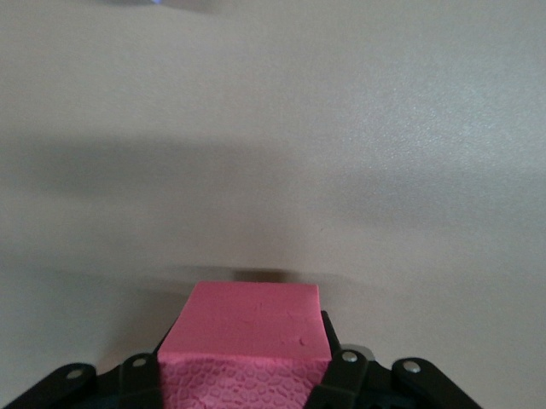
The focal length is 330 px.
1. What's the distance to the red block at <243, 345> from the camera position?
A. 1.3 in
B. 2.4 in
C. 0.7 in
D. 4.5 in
D
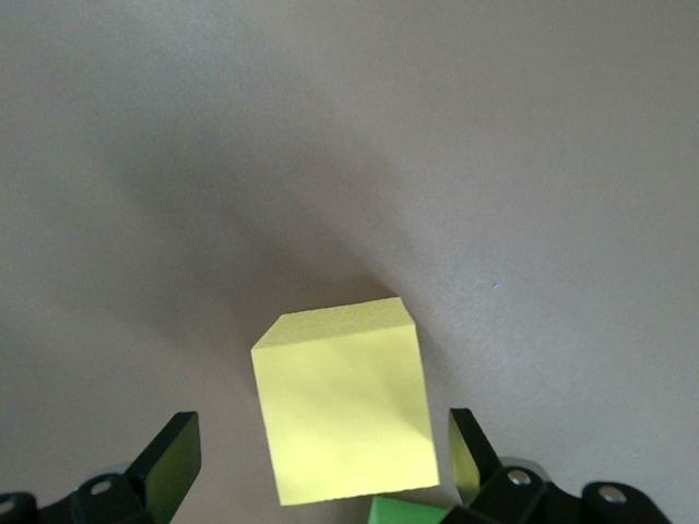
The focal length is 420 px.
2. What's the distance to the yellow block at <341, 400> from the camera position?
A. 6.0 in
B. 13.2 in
A
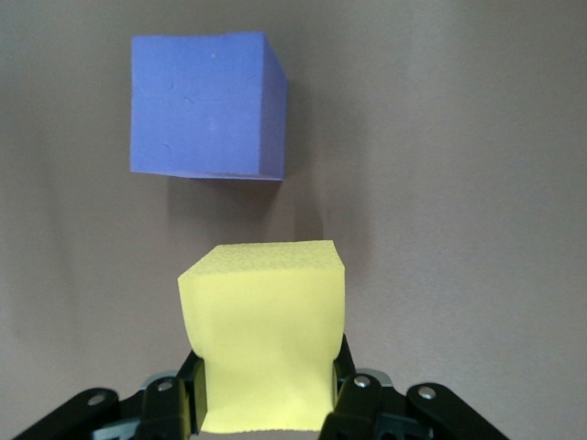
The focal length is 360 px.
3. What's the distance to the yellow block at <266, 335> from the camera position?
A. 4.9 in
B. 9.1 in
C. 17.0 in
A
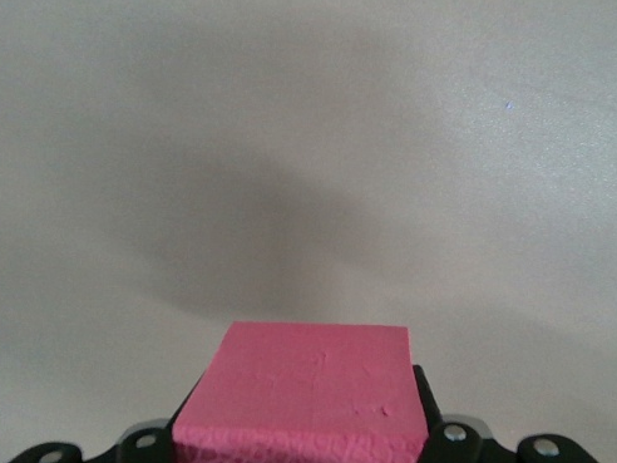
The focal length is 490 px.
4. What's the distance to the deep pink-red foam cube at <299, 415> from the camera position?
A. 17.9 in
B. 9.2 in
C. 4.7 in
C
